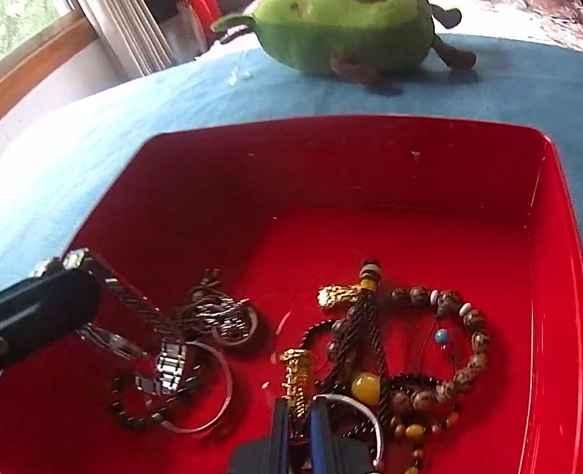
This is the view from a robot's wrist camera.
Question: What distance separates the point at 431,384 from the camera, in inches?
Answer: 6.2 in

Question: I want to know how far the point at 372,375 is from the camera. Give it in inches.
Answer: 6.4 in

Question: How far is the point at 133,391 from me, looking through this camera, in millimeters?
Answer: 200 mm

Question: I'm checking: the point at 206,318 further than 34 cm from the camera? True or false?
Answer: false

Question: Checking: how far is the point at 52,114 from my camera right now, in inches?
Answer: 27.8 in

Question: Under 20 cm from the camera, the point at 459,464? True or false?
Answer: true

